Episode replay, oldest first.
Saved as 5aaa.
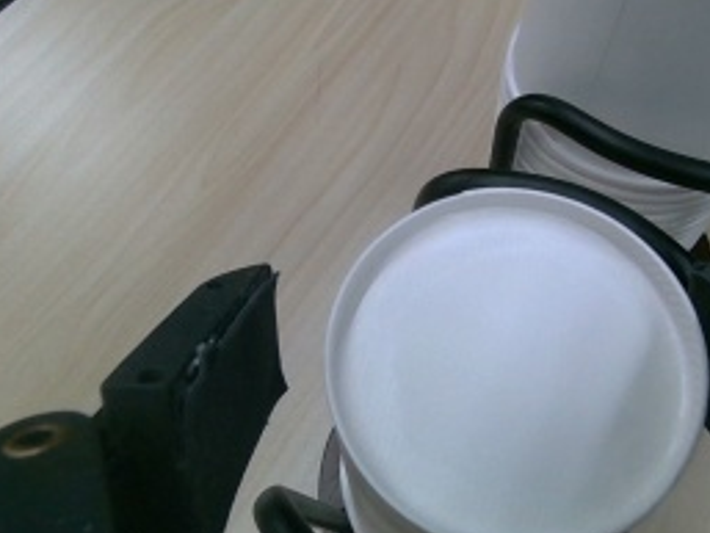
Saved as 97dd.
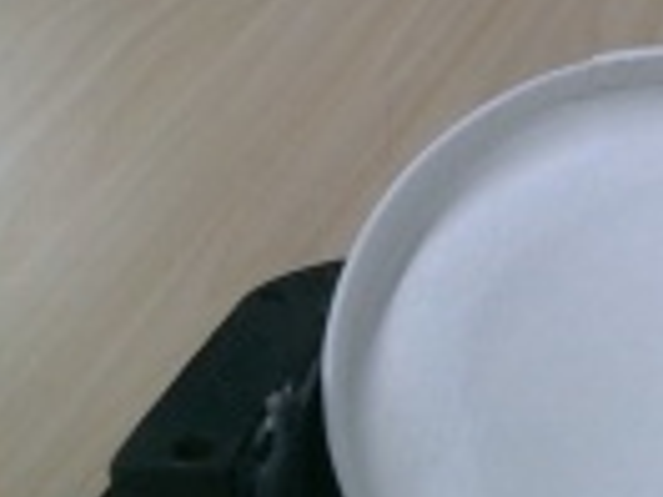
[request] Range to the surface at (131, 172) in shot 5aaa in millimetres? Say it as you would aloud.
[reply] Three hundred millimetres
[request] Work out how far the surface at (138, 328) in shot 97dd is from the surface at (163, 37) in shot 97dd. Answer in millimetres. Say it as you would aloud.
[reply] One hundred twenty-five millimetres
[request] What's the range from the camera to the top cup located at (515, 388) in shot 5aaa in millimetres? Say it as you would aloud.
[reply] Eighty-two millimetres
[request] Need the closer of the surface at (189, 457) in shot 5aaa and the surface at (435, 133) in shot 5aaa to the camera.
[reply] The surface at (189, 457) in shot 5aaa
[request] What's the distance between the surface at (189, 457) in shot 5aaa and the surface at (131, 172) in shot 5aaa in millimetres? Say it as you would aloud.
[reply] Two hundred fifty-four millimetres
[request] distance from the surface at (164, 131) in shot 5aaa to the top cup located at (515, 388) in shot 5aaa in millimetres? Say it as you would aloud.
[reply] Two hundred sixty-eight millimetres
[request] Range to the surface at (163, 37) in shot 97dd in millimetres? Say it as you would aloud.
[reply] Four hundred eighteen millimetres
